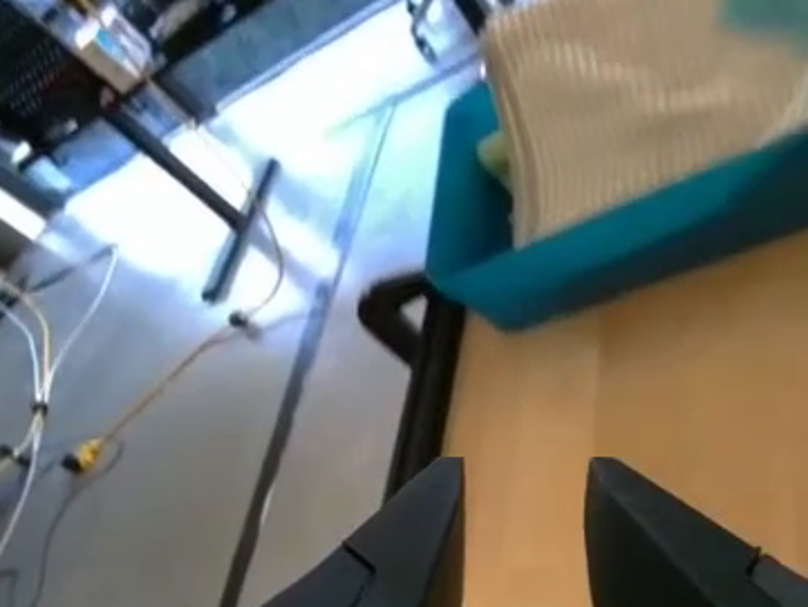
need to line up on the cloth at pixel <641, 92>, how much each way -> Right 3.5in, up 2.4in
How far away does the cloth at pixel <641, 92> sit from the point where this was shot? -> About 16.1in
